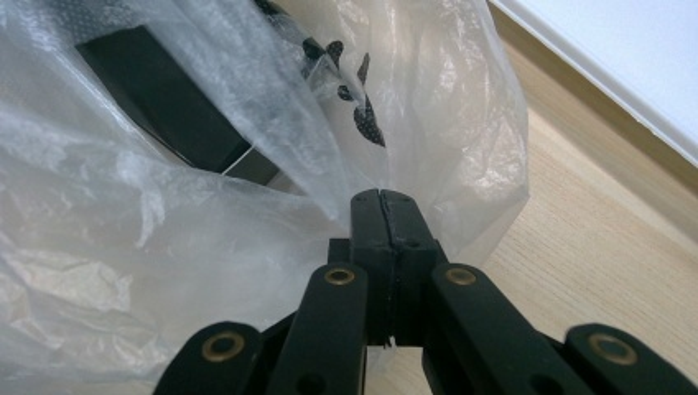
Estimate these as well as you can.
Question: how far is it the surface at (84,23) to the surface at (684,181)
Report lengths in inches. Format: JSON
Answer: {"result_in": 9.8}

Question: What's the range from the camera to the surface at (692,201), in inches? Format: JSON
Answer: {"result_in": 6.1}

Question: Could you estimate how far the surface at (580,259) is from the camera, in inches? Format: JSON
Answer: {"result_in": 5.9}

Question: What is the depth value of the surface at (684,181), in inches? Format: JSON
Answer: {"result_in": 6.1}

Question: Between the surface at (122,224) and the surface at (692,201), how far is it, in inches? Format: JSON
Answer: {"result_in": 9.1}

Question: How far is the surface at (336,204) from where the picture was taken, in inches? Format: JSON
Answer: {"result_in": 4.8}

